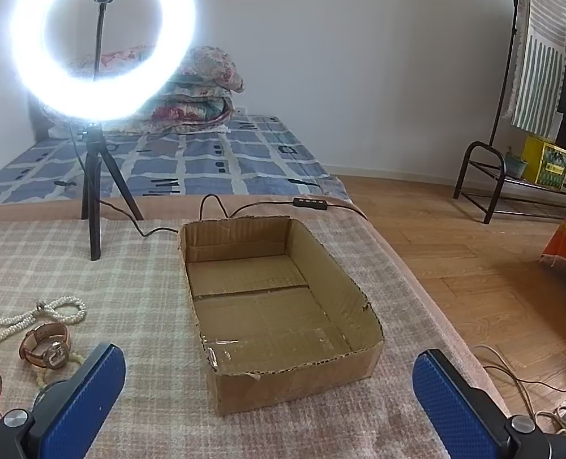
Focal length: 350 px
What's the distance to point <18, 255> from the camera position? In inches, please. The depth is 17.1 in.
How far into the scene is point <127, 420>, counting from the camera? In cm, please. The depth is 25.5 cm.
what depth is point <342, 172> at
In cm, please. 195.9 cm, roughly.
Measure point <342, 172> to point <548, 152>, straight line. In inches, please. My estimate is 51.8 in.
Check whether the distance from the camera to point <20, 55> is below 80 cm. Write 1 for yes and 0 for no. 1
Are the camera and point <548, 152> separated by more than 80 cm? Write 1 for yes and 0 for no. 1
